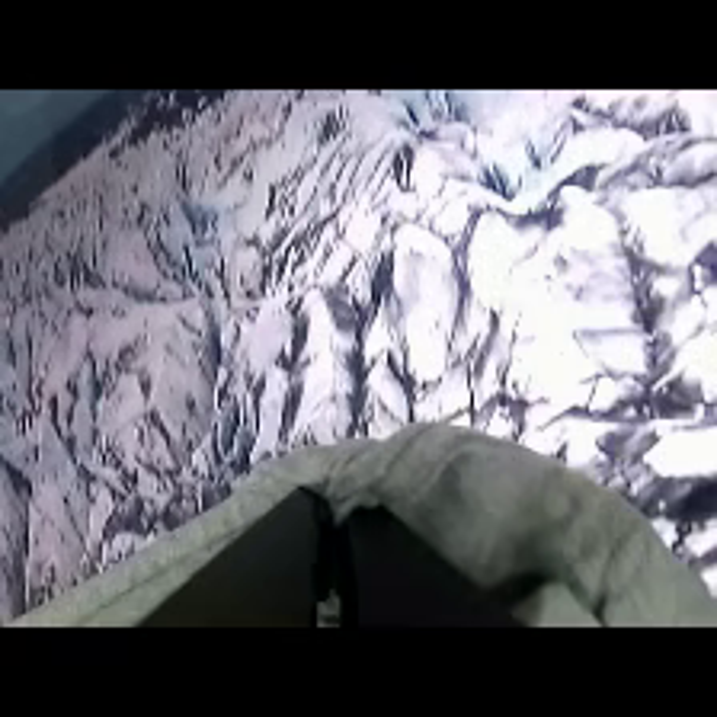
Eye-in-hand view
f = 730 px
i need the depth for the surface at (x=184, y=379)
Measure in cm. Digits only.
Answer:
35.0
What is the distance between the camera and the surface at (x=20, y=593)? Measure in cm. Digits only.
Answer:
40.0
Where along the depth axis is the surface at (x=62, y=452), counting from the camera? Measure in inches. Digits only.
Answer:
15.4
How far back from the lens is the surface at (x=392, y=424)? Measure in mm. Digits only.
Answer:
293
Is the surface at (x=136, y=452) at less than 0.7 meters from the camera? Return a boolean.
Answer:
True
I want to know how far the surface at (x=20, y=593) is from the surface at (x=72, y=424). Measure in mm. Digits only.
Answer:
99
